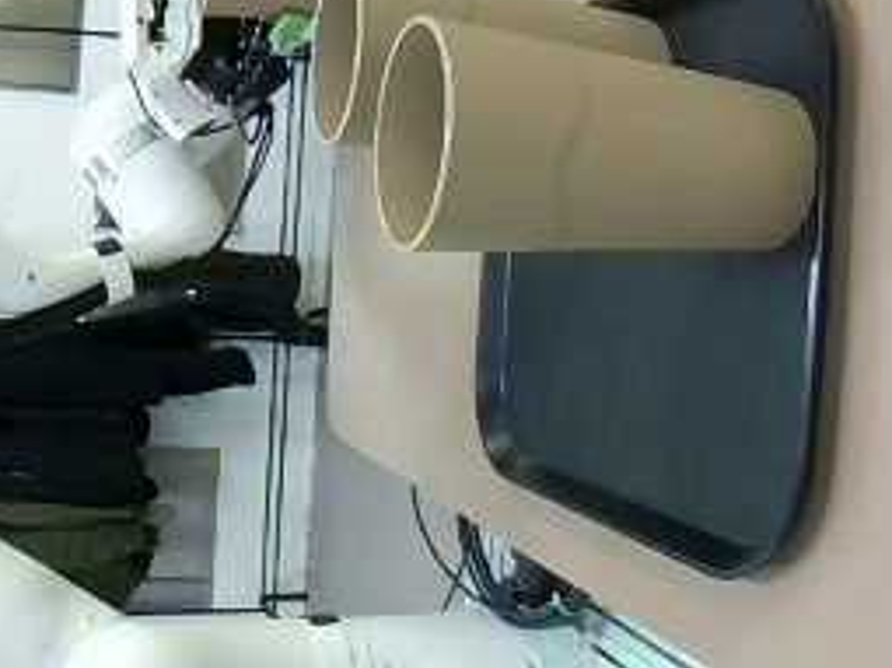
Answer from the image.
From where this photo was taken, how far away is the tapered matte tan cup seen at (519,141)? Maybe 42 cm.
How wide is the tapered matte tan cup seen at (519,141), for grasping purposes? 7 cm or so.
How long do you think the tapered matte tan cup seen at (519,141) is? 17 cm end to end.
